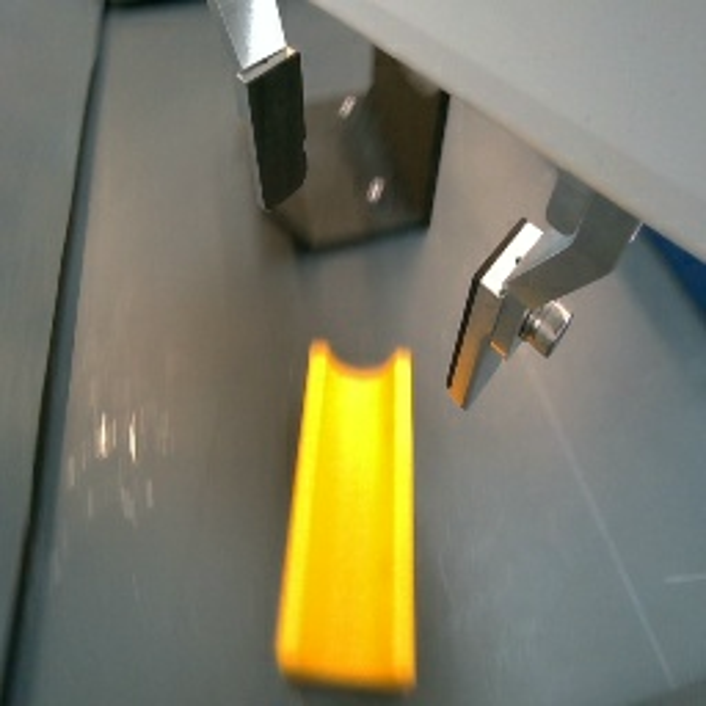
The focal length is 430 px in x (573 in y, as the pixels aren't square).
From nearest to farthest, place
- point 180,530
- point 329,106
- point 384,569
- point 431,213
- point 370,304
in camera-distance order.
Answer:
1. point 384,569
2. point 180,530
3. point 370,304
4. point 431,213
5. point 329,106

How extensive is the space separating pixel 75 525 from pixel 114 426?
3.9 cm

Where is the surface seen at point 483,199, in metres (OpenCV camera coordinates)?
(0.095, -0.078, 0.293)

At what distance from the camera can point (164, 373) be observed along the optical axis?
0.753 ft

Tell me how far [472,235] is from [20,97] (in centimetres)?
30.7

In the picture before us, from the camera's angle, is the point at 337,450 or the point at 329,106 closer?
the point at 337,450

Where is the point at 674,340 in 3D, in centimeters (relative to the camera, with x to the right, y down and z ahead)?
(18.6, -0.5, 24.1)

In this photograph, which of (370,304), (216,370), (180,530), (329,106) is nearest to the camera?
(180,530)

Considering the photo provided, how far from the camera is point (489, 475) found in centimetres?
20.5

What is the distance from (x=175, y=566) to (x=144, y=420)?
0.061 m

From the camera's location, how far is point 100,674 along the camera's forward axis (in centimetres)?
16.7

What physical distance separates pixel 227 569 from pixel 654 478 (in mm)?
202

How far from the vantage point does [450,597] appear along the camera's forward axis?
0.180 metres

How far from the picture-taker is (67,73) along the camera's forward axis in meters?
0.329

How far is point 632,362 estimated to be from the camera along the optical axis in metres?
0.234

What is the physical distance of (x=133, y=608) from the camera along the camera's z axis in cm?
17.8

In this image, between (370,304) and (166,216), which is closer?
(370,304)

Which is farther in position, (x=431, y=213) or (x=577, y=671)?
(x=431, y=213)

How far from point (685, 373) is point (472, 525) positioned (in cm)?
14.1

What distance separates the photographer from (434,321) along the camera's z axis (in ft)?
0.808

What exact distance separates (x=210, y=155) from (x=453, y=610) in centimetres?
27.3

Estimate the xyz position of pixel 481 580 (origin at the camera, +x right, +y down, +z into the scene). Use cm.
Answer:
(5.8, 7.3, 18.4)

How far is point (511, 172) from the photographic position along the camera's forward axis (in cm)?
30.7
